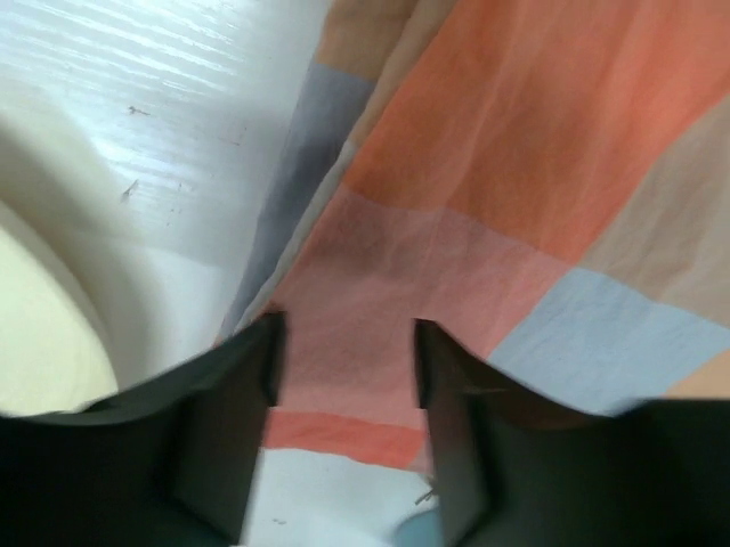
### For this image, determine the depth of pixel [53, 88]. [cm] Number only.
11.5

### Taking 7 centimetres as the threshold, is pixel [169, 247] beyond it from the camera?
yep

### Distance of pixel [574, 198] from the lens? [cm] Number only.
14.4

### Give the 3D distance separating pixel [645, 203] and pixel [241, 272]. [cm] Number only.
13.8

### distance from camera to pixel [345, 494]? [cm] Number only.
24.9

